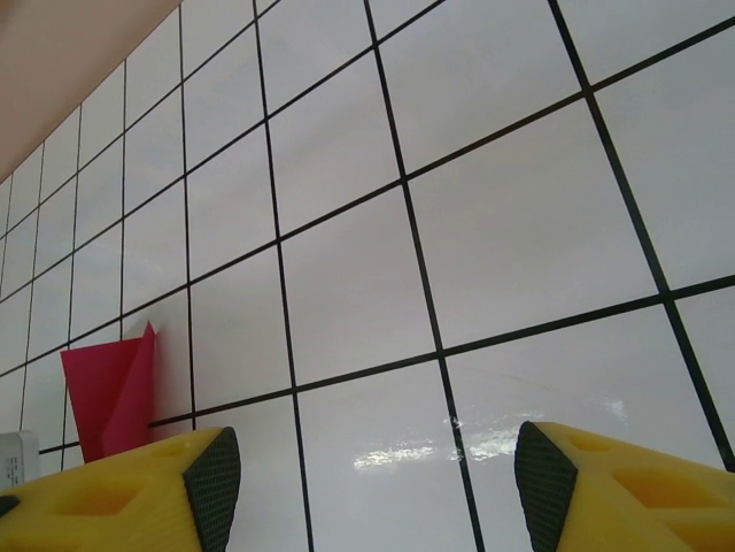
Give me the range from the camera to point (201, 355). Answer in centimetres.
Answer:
33.3 centimetres from the camera.
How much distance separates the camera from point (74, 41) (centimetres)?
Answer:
It's roughly 48.8 centimetres from the lens.
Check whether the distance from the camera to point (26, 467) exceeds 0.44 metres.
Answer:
no
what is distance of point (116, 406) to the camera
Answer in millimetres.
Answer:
333 millimetres, roughly.
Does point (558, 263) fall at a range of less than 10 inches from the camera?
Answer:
yes
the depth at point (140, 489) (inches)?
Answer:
Roughly 2.7 inches from the viewpoint.
